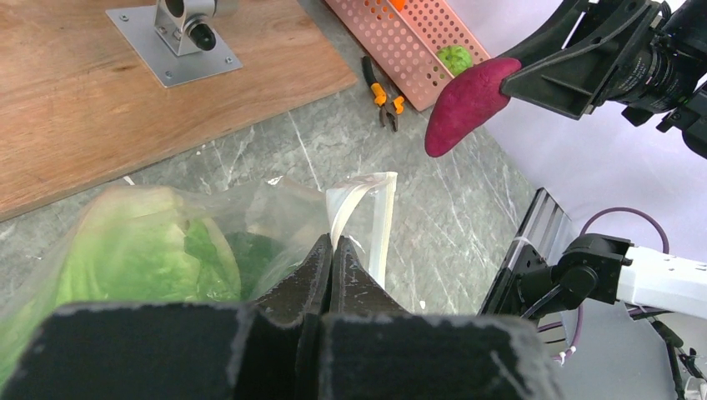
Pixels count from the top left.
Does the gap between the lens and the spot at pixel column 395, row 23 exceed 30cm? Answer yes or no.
yes

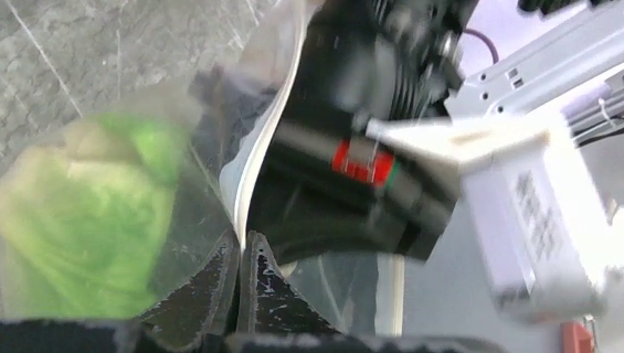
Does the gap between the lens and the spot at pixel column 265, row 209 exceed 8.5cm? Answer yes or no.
yes

